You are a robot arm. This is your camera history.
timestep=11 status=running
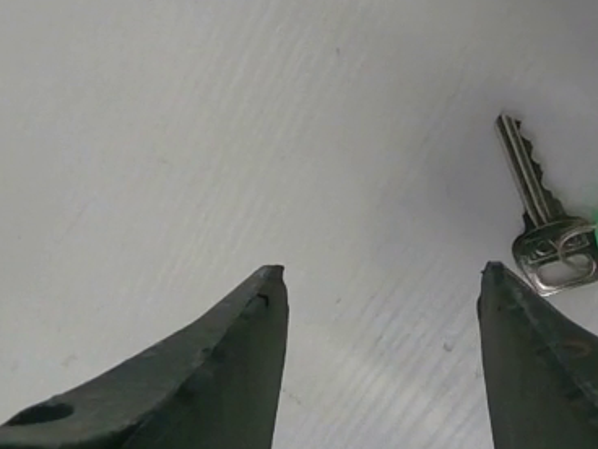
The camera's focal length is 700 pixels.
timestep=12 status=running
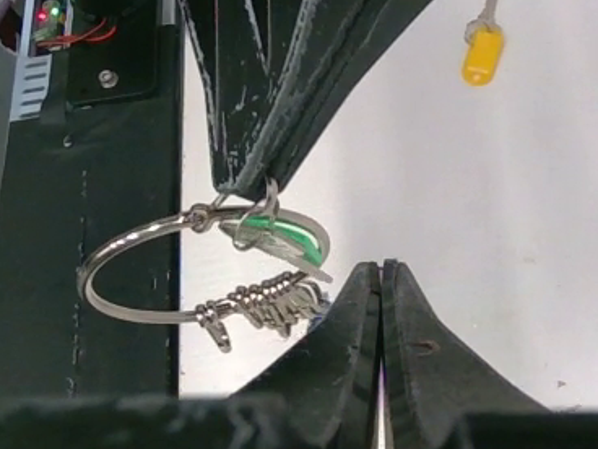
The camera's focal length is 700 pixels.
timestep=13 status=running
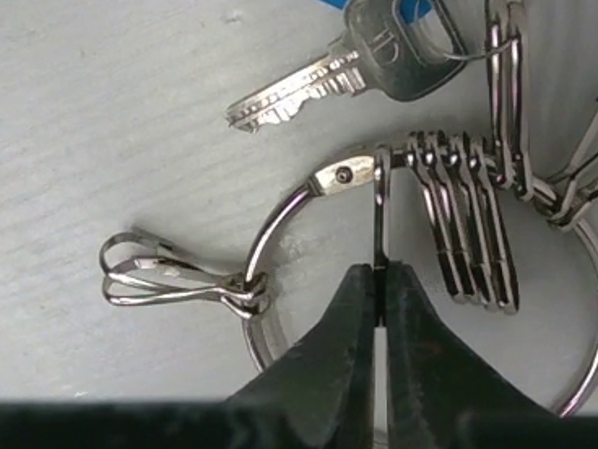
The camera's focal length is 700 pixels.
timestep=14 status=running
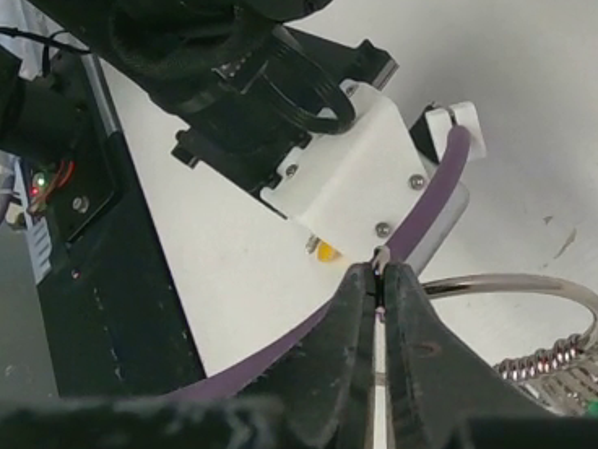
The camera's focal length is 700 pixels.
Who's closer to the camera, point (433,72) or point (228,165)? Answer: Point (228,165)
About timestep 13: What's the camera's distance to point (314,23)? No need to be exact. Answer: 14cm
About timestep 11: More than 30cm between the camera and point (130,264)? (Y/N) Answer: N
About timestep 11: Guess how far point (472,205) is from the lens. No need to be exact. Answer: 20cm
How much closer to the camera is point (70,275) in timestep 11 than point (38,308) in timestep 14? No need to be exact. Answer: 35cm
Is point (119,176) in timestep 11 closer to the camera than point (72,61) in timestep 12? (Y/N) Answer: Y
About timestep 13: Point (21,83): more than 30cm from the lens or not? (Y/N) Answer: N
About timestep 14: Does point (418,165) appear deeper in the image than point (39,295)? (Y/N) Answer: N
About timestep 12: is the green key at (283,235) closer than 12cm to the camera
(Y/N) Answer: N
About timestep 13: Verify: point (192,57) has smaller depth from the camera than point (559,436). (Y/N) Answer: N
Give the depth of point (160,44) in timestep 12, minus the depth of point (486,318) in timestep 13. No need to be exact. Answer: 40cm
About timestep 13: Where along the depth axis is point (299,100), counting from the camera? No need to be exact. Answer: 15cm
